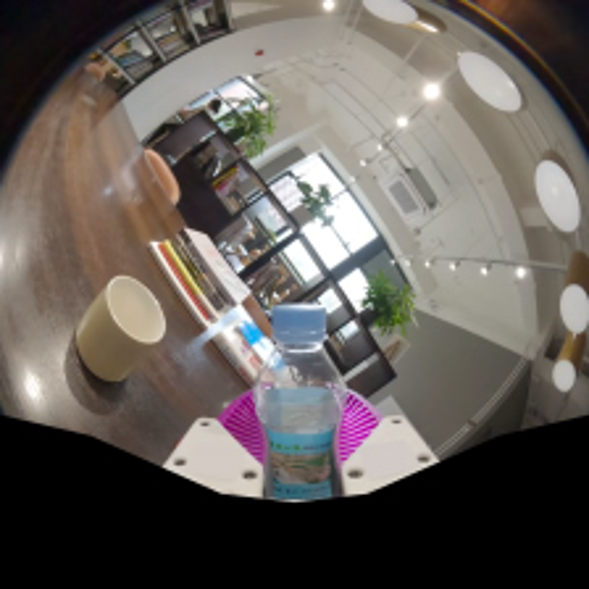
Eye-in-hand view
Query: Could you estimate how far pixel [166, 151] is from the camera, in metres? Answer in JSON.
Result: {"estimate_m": 1.64}
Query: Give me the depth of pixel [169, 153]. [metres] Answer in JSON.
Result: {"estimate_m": 1.70}
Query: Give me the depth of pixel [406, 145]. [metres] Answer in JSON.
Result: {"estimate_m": 3.44}
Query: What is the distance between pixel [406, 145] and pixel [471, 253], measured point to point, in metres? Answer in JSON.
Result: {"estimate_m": 2.56}
